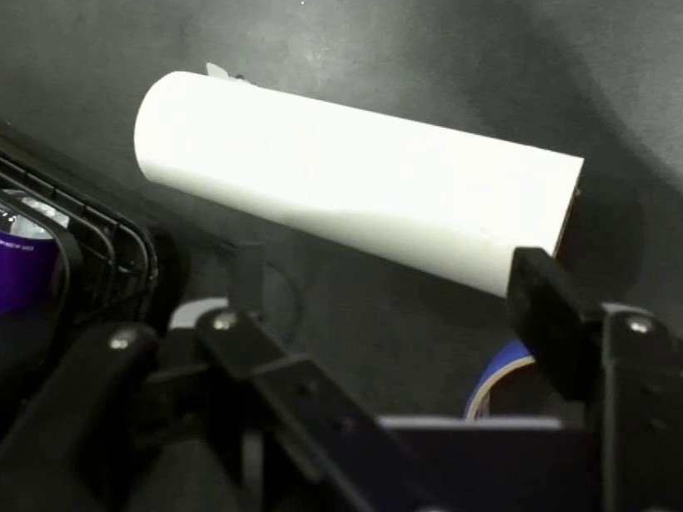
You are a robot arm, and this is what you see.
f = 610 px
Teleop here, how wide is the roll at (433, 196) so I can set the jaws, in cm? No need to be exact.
6 cm.
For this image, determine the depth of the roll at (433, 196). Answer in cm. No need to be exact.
25 cm.
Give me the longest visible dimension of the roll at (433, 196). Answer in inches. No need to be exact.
8 in.
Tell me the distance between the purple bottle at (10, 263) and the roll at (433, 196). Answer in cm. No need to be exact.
23 cm.
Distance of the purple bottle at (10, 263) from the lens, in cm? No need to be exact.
33 cm.
